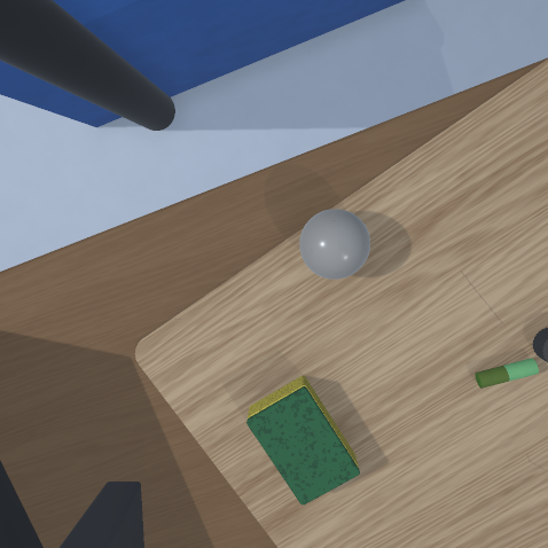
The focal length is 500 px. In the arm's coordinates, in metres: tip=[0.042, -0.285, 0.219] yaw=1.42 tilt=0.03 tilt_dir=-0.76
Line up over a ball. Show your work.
Ball: at (335, 243)
Spot straight below the gripper: (311, 270)
Gap right in the image ~ 0.017 m
Gap up in the image ~ 0.024 m
Image right, in the arm's axes = (cos(yaw), sin(yaw)) = (cos(1.42), sin(1.42)) = (0.150, 0.989)
Image up, in the arm's axes = (-sin(yaw), cos(yaw)) = (-0.989, 0.150)
Move = gap right * image right + gap up * image up = 0.017 * (0.150, 0.989) + 0.024 * (-0.989, 0.150) = (-0.021, 0.020) m
Goal = tip + move = (0.042, -0.285) + (-0.021, 0.020) = (0.021, -0.265) m
Distance to move = sqrt((-0.021)**2 + 0.020**2) = 0.029 m
Lined up before moving (within 0.02 m)? 0.029 >= 0.02, so no
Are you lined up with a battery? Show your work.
Battery: at (507, 373)
Spot straight below the gripper: (311, 270)
Gap right in the image ~ 0.169 m
Gap up in the image ~ -0.096 m
Image right, in the arm's axes = (cos(yaw), sin(yaw)) = (cos(1.42), sin(1.42)) = (0.150, 0.989)
Image up, in the arm's axes = (-sin(yaw), cos(yaw)) = (-0.989, 0.150)
Move = gap right * image right + gap up * image up = 0.169 * (0.150, 0.989) + (-0.096) * (-0.989, 0.150) = (0.120, 0.153) m
Goal = tip + move = (0.042, -0.285) + (0.120, 0.153) = (0.162, -0.132) m
Distance to move = sqrt(0.120**2 + 0.153**2) = 0.194 m
Lined up (within 0.02 m)? 0.194 >= 0.02, so no
